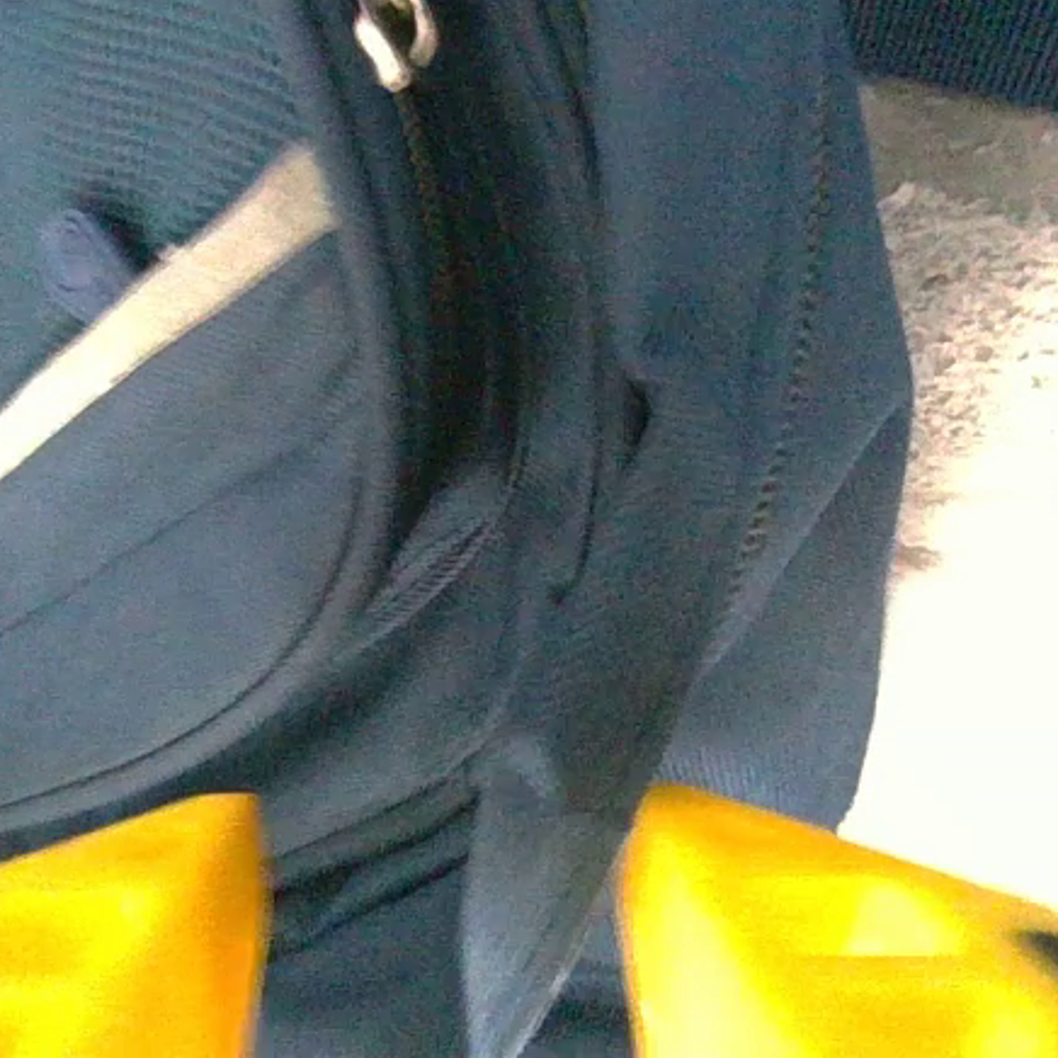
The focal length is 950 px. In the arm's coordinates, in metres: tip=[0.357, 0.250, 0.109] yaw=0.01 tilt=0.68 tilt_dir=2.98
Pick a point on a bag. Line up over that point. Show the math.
Bag: at (292, 348)
Going straight down, the gripper lands at: (591, 703)
Offset right in the picture ≈ -0.048 m
Offset up in the picture ≈ 0.039 m
Picture right, in the arm's axes = (cos(yaw), sin(yaw)) = (cos(0.01), sin(0.01)) = (1.000, 0.010)
Picture up, in the arm's axes = (-sin(yaw), cos(yaw)) = (-0.010, 1.000)
Move = offset right × picture right + offset up × picture up = -0.048 × (1.000, 0.010) + 0.039 × (-0.010, 1.000) = (-0.048, 0.039) m
Target = tip + move = (0.357, 0.250) + (-0.048, 0.039) = (0.309, 0.289) m
Distance to move = √((-0.048)² + 0.039²) = 0.062 m
Already lined up (within 0.02 m)? 0.062 ≥ 0.02, so no
